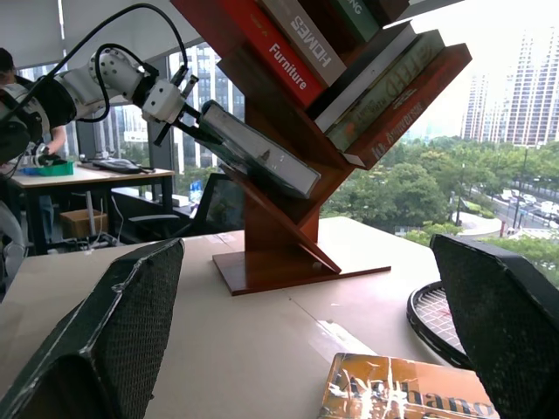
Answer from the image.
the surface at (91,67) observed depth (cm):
45.6
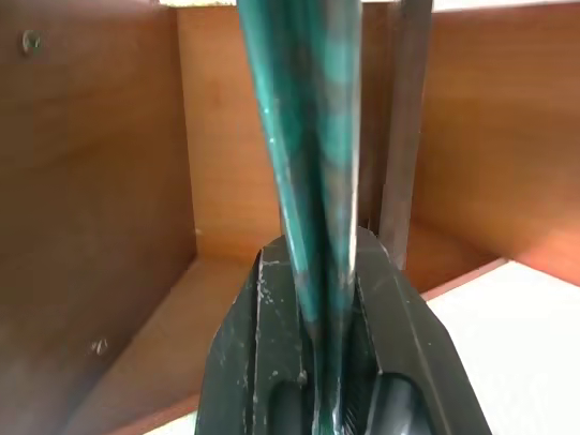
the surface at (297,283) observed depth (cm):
6.5
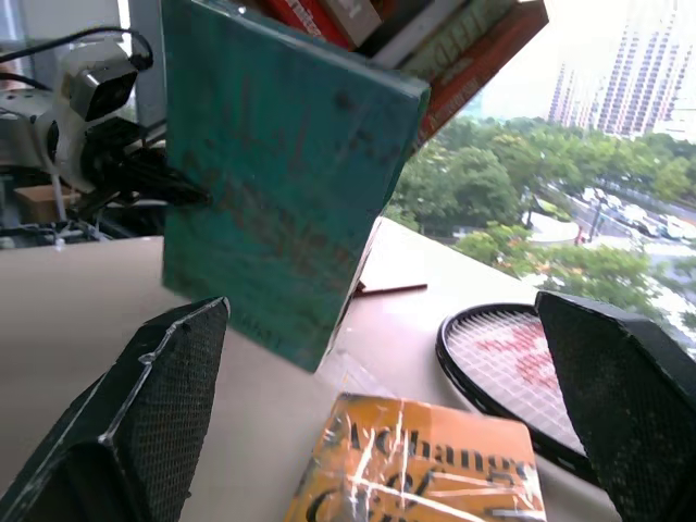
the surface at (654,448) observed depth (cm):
6.3
